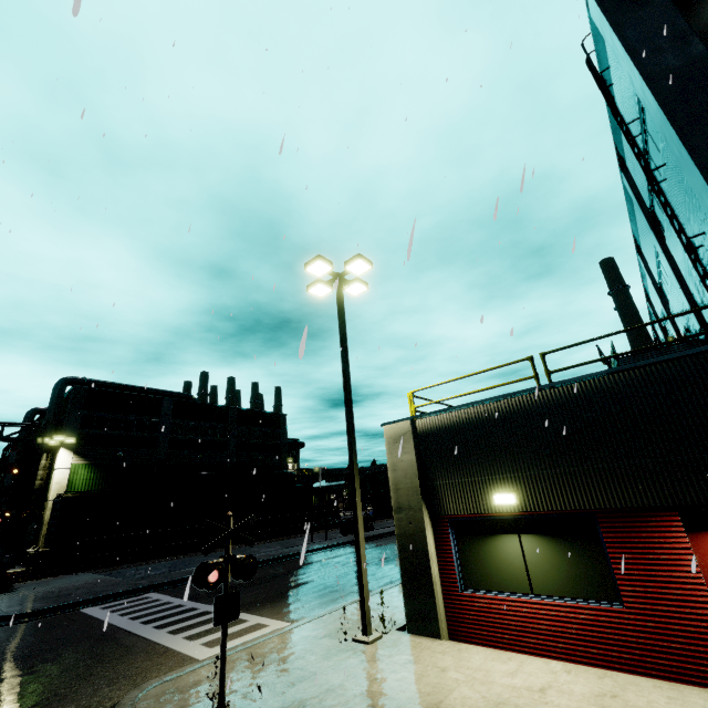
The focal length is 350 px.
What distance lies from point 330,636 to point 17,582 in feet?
78.6

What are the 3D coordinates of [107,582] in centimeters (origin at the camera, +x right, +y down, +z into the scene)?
(-1299, 1206, 1869)

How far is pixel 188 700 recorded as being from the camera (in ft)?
20.4

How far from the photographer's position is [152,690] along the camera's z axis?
6.70m

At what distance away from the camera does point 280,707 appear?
18.9 feet

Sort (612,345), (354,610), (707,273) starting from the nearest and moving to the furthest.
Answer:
(707,273) → (354,610) → (612,345)

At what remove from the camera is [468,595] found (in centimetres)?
782

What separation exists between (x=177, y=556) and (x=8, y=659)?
19304 millimetres

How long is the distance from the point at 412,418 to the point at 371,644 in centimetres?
513

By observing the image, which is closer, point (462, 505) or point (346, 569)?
point (462, 505)

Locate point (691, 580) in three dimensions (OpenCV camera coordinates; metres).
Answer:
(5.43, 3.64, 5.69)

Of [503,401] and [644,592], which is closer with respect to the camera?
[644,592]

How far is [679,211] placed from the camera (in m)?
9.97

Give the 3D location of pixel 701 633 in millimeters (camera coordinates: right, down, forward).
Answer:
(5402, 4337, 5496)

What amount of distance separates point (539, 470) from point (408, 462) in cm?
310

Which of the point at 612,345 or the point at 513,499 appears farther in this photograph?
the point at 612,345

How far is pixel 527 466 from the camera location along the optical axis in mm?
7637

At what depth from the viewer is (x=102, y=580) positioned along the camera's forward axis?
19531 millimetres

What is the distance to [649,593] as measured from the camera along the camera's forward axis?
5969 mm

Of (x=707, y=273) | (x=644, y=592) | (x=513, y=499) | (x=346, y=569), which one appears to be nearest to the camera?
(x=644, y=592)

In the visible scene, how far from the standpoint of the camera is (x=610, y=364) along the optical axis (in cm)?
1591

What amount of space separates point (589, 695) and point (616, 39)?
43.5 ft

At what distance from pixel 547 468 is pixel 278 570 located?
17212mm
